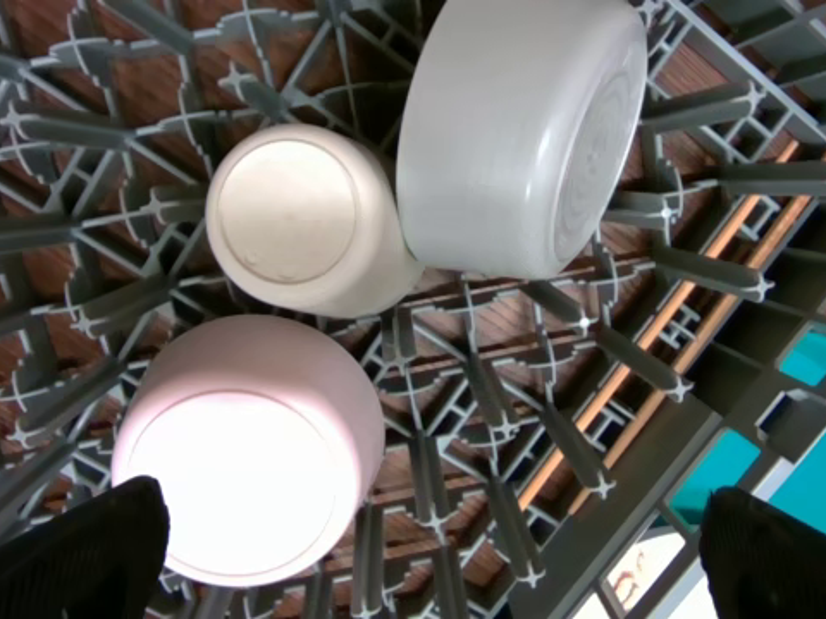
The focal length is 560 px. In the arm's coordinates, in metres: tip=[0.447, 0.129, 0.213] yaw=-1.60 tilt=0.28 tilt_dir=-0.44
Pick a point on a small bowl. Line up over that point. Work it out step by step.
Small bowl: pixel (529, 79)
Where the gripper would land: (393, 301)
Error right in the picture ≈ 0.036 m
Error up in the picture ≈ 0.085 m
Picture right, in the arm's axes = (cos(yaw), sin(yaw)) = (cos(-1.60), sin(-1.60)) = (-0.029, -1.000)
Picture up, in the arm's axes = (-sin(yaw), cos(yaw)) = (1.000, -0.029)
Move = error right · picture right + error up · picture up = 0.036 · (-0.029, -1.000) + 0.085 · (1.000, -0.029) = (0.084, -0.038) m
New position = tip + move = (0.447, 0.129) + (0.084, -0.038) = (0.531, 0.091) m
Distance to move = √(0.084² + (-0.038)²) = 0.092 m
Lined up before moving (within 0.02 m)? 0.092 ≥ 0.02, so no
